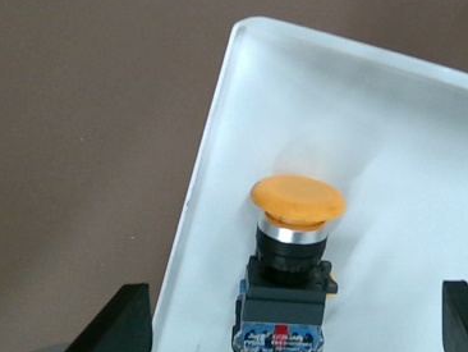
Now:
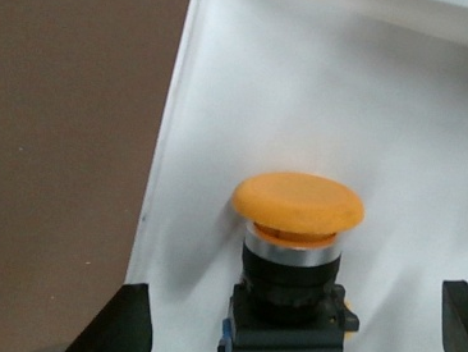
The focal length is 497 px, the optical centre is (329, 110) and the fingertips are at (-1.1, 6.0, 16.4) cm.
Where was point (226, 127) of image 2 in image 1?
[250, 140]
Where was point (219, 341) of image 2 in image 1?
[237, 296]
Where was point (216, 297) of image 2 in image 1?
[237, 263]
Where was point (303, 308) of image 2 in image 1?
[297, 274]
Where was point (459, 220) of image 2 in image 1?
[426, 218]
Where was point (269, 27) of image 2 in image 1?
[287, 70]
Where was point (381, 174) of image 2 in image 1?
[364, 180]
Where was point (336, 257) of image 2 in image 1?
[323, 239]
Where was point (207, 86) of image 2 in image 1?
[238, 110]
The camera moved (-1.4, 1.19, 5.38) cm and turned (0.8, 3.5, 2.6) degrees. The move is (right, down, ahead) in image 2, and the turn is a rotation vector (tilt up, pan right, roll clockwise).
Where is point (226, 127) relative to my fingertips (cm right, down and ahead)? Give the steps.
Same point in image 1: (250, 140)
Lens distortion: small
Without the rotation = (250, 140) rotated by (-0.8, -3.5, -2.6) degrees = (220, 152)
Shift in y = 152 - 127 = 25 px
Pixels from centre = 152 - 110 = 42 px
Depth = (focal length × move down - pixels from centre × move ahead) / shift = (497 × 1.19 - 42 × 5.38) / 25 = (591.43 - 225.96) / 25 = 365.47 / 25 = 14.6 cm
Right of the camera = (x - centre x) × depth / focal length = (226 - 329) × 14.6 / 497 = -3.0 cm
Down from the camera = (y - centre y) × depth / focal length = (127 - 110) × 14.6 / 497 = 0.5 cm
Offset = (right, down, depth) - fingertips = (-3.0, 0.5, 14.6) - (-1.1, 6.0, 16.4) = (-1.9, -5.5, -1.8) cm
Would closing now pinch that exact spot? no
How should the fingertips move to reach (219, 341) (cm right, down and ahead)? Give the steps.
Same point in image 1: (237, 296)
Lens distortion: small
Without the rotation = (237, 296) rotated by (-0.8, -3.5, -2.6) degrees = (214, 311)
Shift in y = 311 - 341 = -30 px
Pixels from centre = 311 - 110 = 201 px
Depth = (focal length × move down - pixels from centre × move ahead) / shift = (497 × 1.19 - 201 × 5.38) / (-30) = (591.43 - 1081.38) / (-30) = -489.95 / (-30) = 16.3 cm
Right of the camera = (x - centre x) × depth / focal length = (219 - 329) × 16.3 / 497 = -3.6 cm
Down from the camera = (y - centre y) × depth / focal length = (341 - 110) × 16.3 / 497 = 7.6 cm
Offset = (right, down, depth) - fingertips = (-3.6, 7.6, 16.3) - (-1.1, 6.0, 16.4) = (-2.5, 1.6, -0.1) cm
Would closing now pinch that exact spot? maybe
